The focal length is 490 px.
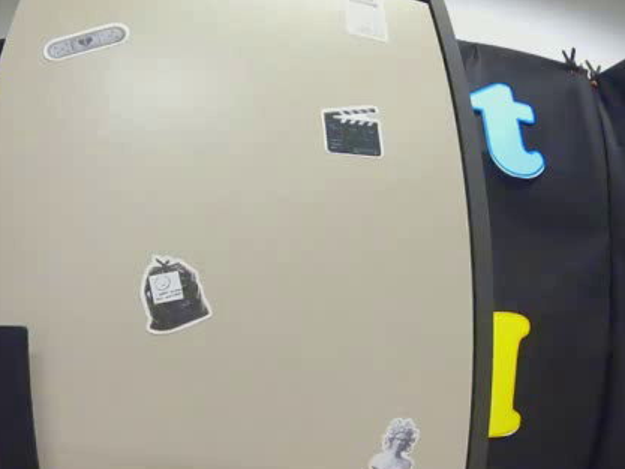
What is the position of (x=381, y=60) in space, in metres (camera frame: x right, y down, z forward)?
(0.061, -0.168, 0.383)

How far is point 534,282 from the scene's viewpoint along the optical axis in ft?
3.361

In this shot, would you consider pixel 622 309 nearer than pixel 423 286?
No

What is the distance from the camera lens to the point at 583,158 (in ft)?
3.729

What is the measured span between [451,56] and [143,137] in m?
0.286

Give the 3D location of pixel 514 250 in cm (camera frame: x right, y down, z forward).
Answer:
(46.3, 3.0, 103.4)

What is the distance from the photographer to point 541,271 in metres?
1.035

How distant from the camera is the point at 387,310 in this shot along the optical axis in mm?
340

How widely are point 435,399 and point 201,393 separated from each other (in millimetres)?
178

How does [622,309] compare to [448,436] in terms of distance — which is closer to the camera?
[448,436]

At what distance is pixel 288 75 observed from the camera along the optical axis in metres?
0.351

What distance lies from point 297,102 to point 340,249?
12.8cm

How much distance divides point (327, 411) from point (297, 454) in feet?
0.133

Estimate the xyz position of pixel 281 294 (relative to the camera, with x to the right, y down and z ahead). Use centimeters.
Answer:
(-2.1, 4.5, 31.5)

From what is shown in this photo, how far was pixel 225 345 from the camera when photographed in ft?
0.972

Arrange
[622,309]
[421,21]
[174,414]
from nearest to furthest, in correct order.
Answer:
[174,414] < [421,21] < [622,309]

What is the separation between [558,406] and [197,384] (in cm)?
100.3

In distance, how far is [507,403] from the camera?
0.936 m

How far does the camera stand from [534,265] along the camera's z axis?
3.398ft

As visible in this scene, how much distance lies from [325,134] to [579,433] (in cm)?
108.0

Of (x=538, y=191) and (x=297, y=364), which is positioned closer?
(x=297, y=364)

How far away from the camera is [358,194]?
1.145 feet

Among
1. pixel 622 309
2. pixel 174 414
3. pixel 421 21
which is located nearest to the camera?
pixel 174 414
